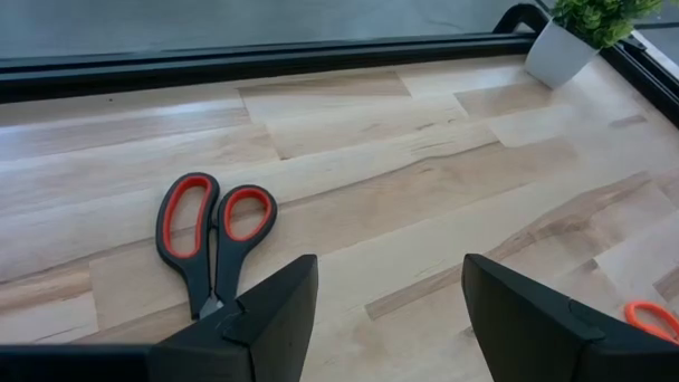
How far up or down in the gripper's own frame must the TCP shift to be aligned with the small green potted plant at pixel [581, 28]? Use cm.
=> Up 10.5 cm.
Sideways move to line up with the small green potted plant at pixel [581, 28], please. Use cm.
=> Right 24.4 cm.
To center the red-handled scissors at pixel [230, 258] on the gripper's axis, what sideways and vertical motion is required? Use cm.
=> Left 9.3 cm; down 5.6 cm.
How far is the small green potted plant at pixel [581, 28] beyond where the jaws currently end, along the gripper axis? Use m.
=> 0.362 m.
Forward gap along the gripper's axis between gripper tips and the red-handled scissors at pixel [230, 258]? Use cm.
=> 10.8 cm.
